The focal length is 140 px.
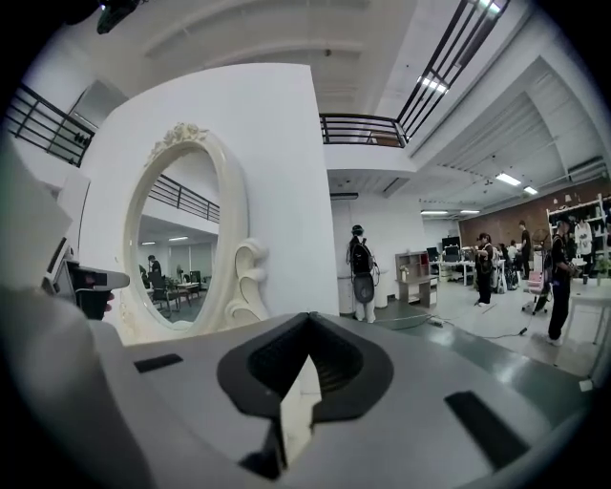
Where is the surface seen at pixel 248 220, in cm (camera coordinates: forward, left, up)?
(31.4, 13.2, 5.5)

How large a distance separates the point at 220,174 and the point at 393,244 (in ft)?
11.788

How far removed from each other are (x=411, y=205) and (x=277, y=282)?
163.97 inches

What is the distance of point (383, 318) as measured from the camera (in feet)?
7.207

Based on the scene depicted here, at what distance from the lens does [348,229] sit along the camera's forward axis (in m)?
3.108

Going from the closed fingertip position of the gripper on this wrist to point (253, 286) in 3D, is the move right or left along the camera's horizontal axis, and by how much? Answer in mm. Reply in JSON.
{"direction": "left", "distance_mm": 100}

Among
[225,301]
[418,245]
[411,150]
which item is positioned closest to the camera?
[225,301]

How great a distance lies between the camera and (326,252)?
0.315 m

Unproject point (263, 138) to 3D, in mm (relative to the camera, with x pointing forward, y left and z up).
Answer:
(341, 121, 298)

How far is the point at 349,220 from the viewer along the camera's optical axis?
3.132 m

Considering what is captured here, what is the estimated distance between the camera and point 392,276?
3020 millimetres

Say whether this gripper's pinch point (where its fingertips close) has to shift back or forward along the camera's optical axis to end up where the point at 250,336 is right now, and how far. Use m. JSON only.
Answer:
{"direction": "back", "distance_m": 0.038}

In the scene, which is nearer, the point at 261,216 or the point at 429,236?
the point at 261,216

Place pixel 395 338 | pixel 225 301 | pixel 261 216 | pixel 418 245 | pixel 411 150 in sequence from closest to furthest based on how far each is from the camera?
pixel 395 338, pixel 225 301, pixel 261 216, pixel 411 150, pixel 418 245

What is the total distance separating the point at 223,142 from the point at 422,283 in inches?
157.53

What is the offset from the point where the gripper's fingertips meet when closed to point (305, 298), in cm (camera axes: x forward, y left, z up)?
(19.3, -0.4, -6.4)

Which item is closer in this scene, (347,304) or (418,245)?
(347,304)

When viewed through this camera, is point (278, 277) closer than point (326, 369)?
No

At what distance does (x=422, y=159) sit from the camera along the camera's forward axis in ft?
5.592

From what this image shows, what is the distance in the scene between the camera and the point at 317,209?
12.83 inches

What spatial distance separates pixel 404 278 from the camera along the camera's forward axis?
290.6cm

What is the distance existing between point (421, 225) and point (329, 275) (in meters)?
4.114

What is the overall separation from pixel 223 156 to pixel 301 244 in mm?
293

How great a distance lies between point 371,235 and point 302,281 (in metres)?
3.181

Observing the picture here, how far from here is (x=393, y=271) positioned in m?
3.029

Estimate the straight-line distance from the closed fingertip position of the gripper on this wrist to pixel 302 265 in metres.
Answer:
0.203

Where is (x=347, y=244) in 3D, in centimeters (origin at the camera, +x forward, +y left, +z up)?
(307.2, -88.8, 0.7)
